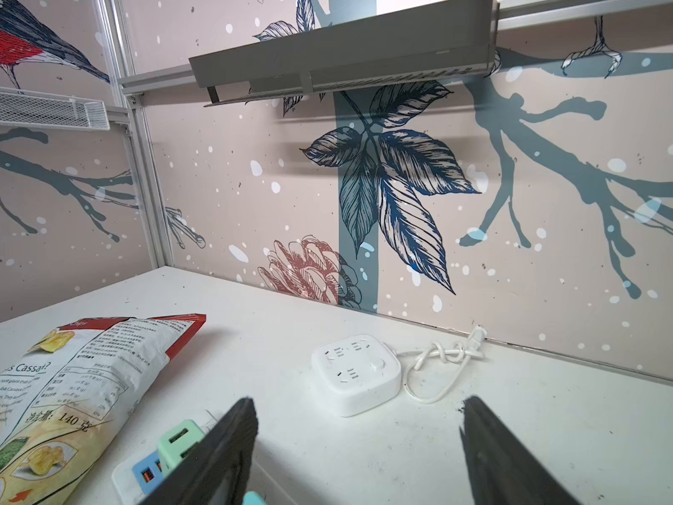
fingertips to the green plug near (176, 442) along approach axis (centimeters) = 6
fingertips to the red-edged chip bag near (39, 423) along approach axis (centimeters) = 10
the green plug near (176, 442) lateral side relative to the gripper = left
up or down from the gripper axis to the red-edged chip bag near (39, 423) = down
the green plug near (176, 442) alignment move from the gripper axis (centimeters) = 13 to the left and 12 down
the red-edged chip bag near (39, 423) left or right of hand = left
